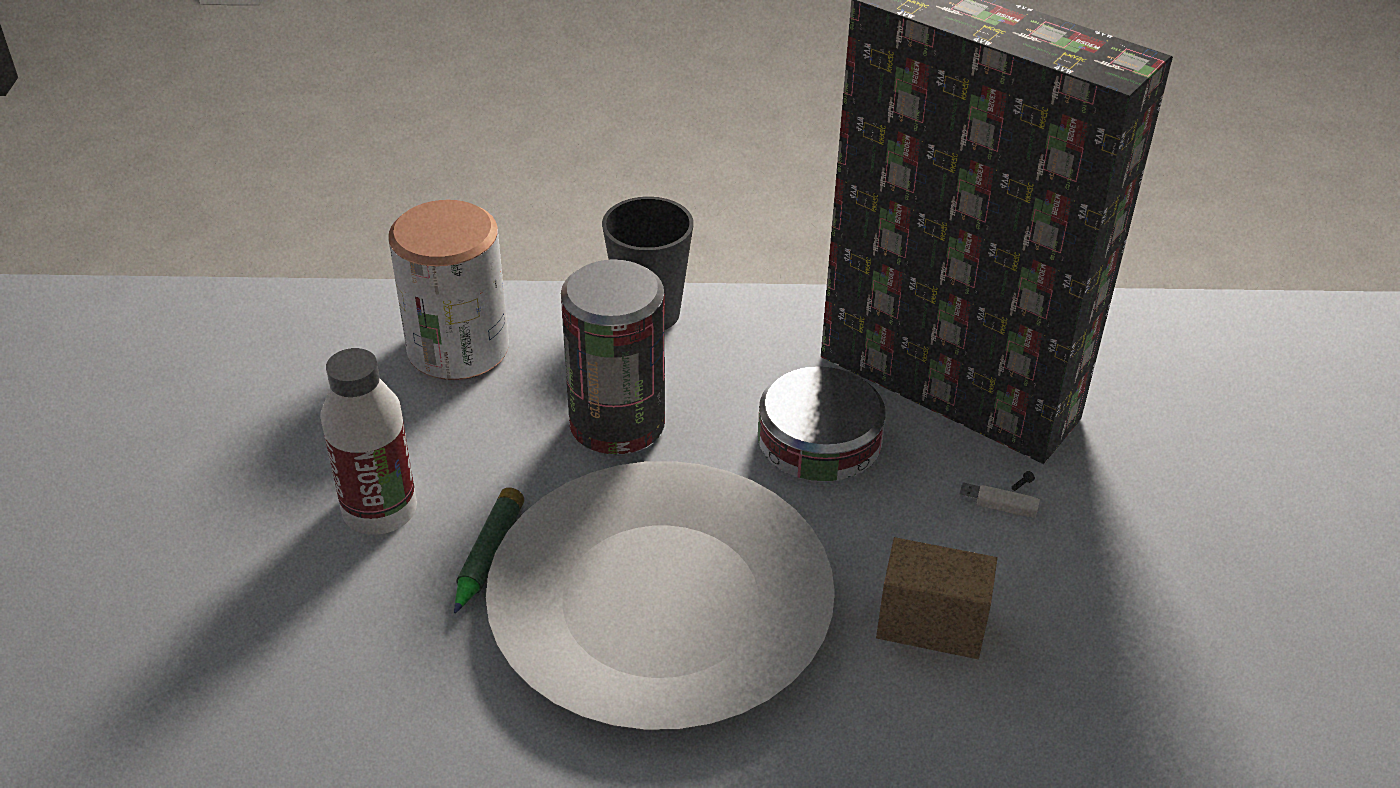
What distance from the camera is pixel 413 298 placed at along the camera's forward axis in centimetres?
100.9

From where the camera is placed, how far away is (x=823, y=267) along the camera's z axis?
2.195 m

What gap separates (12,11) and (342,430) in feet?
7.430

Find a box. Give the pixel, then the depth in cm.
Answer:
(936,598), 85.1 cm

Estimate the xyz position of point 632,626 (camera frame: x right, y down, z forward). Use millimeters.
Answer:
(-41, 140, 888)

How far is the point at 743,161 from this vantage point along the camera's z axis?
94.57 inches

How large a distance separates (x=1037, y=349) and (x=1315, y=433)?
232mm

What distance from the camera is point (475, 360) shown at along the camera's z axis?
3.428 feet

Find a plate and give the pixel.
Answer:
[660,595]

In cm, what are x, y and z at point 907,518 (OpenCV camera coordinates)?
(13.5, 8.1, 96.2)

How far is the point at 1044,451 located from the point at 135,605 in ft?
1.935

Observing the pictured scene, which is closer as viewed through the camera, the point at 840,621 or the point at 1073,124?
the point at 1073,124

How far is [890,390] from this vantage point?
1052 mm

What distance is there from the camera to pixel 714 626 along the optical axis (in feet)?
2.916

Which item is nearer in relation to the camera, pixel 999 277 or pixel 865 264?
pixel 999 277

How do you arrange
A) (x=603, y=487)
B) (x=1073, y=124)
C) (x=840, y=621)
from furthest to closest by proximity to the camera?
(x=603, y=487), (x=840, y=621), (x=1073, y=124)

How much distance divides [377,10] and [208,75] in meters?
0.352

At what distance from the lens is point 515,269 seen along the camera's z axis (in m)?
2.183

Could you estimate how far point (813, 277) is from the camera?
217.6cm
